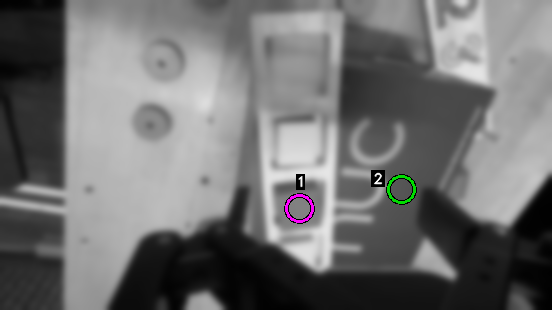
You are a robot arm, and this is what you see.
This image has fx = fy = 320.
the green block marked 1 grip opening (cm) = 3
